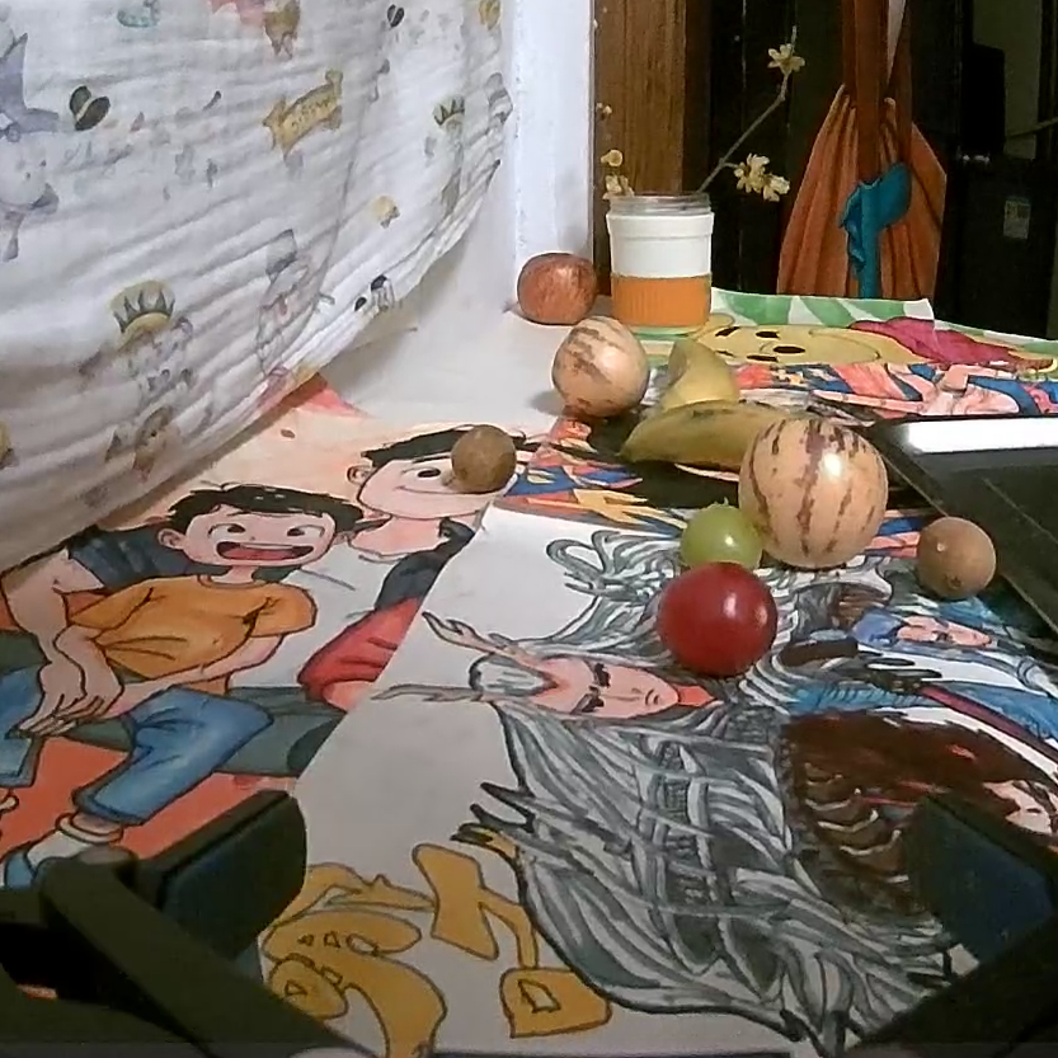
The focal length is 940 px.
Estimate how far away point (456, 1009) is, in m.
0.142
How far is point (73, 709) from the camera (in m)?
0.221
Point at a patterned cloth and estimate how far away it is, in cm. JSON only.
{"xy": [1, 74], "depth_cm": 20.2}
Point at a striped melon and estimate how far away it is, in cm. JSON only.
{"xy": [810, 490], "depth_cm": 30.5}
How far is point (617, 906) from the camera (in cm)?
16.8
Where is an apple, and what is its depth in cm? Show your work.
Location: (556, 287)
Edge pixels: (516, 288), (597, 288)
Apparent size = 597 − 516 = 81 px
Actual size ≈ 6.6 cm
Distance = focal length × actual size / apparent size = 940 × 6.6 / 81 = 76.6 cm
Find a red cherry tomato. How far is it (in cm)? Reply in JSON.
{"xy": [715, 617], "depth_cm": 24.8}
